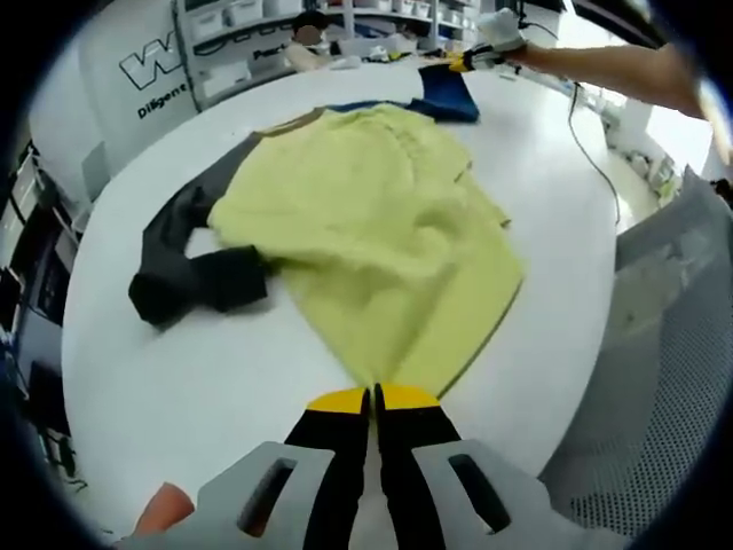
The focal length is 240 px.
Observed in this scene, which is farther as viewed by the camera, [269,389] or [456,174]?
[456,174]

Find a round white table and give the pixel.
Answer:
(172,378)

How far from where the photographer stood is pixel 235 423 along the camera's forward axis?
0.356 feet

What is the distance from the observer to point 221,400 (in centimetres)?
11.6

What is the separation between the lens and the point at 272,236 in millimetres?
176

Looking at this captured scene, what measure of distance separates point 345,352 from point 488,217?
0.510 feet

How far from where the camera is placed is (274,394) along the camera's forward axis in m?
0.120

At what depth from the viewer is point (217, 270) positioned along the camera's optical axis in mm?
141

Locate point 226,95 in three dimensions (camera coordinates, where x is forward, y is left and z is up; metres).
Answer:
(1.292, 1.177, 1.442)

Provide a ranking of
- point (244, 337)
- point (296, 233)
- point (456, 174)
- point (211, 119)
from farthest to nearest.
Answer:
1. point (211, 119)
2. point (456, 174)
3. point (296, 233)
4. point (244, 337)

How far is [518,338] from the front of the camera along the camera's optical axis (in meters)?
0.133

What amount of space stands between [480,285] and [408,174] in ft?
0.413

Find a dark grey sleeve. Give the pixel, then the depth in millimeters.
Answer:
[190,269], 141 millimeters

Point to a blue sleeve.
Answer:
[449, 99]

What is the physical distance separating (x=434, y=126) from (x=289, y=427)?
0.363m

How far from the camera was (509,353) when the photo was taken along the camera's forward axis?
0.420 feet

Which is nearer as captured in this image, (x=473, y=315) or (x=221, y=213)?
(x=473, y=315)

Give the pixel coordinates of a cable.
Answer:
[588,157]

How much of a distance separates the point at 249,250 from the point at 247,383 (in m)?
0.085

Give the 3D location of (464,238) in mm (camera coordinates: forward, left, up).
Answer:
(170, -68, 27)

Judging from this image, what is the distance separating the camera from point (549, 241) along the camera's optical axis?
0.580 feet
